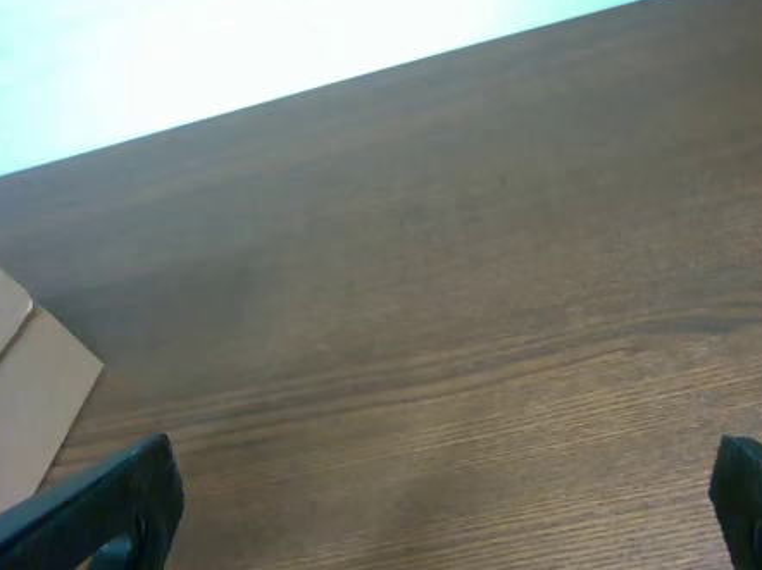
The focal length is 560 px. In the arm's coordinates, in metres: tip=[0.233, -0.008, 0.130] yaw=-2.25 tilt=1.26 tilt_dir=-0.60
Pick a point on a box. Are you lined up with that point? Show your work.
Box: pixel (0, 372)
Where the gripper would land if lowered vertically: below the picture
Offset right in the picture ≈ -0.252 m
Offset up in the picture ≈ 0.116 m
Picture right, in the arm's axes = (cos(yaw), sin(yaw)) = (cos(-2.25), sin(-2.25)) = (-0.628, -0.778)
Picture up, in the arm's axes = (-sin(yaw), cos(yaw)) = (0.778, -0.628)
Move = offset right * picture right + offset up * picture up = -0.252 * (-0.628, -0.778) + 0.116 * (0.778, -0.628) = (0.249, 0.123) m
New position = tip + move = (0.233, -0.008) + (0.249, 0.123) = (0.482, 0.115) m
Length of the move = sqrt(0.249^2 + 0.123^2) = 0.278 m
Lined up (within 0.02 m)? 0.278 >= 0.02, so no
